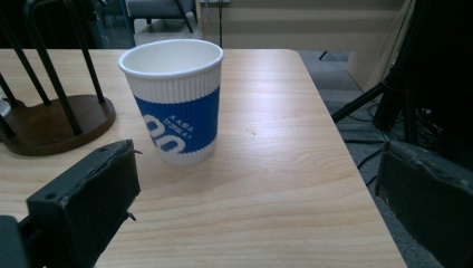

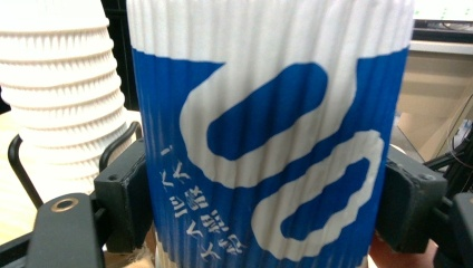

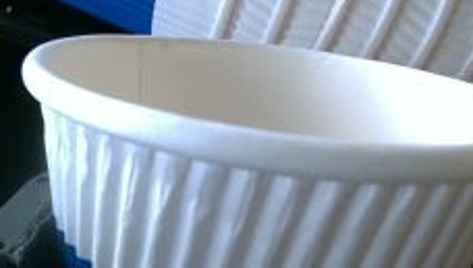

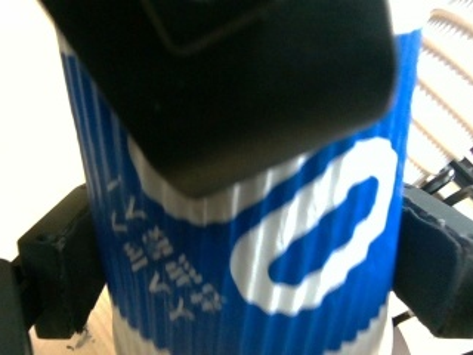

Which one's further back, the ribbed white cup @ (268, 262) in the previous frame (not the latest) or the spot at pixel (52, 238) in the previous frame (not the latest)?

the spot at pixel (52, 238) in the previous frame (not the latest)

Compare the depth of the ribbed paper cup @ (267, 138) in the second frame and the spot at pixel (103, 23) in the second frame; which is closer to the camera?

the ribbed paper cup @ (267, 138) in the second frame

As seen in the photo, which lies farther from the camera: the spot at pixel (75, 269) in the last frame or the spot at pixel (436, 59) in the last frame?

the spot at pixel (436, 59) in the last frame

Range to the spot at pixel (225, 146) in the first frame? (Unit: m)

0.240 meters

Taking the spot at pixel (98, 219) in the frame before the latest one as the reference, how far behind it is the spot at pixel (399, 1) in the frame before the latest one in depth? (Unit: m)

0.083 meters

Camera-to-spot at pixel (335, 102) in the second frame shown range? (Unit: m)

0.045 meters

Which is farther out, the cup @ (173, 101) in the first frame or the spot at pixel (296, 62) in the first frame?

the spot at pixel (296, 62) in the first frame

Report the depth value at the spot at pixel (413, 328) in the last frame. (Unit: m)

0.336 meters

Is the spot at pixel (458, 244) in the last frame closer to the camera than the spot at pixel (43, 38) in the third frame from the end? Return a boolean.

true

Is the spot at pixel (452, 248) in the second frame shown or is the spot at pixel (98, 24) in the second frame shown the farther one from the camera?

the spot at pixel (98, 24) in the second frame shown

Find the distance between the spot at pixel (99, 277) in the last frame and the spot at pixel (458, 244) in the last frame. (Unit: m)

0.091 meters

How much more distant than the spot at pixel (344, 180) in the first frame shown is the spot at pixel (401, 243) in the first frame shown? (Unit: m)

0.623 meters

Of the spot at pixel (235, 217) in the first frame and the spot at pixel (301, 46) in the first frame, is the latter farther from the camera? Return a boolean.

true

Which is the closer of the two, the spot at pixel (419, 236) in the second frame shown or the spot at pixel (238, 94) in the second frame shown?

the spot at pixel (238, 94) in the second frame shown

